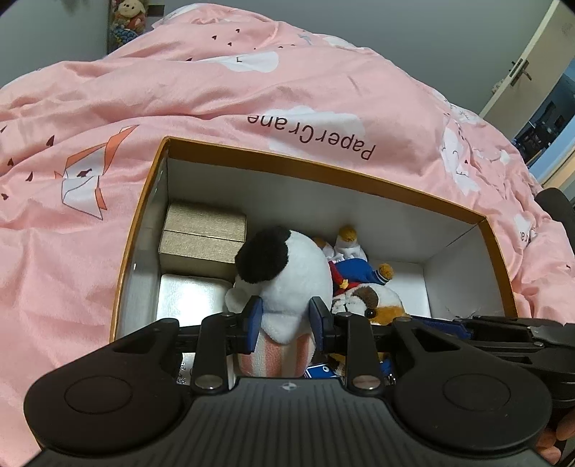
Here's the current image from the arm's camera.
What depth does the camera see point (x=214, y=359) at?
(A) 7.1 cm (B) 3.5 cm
A
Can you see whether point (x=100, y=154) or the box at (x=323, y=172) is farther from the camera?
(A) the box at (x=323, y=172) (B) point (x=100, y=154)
B
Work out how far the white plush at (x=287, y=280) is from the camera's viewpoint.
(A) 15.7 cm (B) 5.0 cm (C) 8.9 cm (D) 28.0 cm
A
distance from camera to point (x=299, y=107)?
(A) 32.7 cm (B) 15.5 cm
A
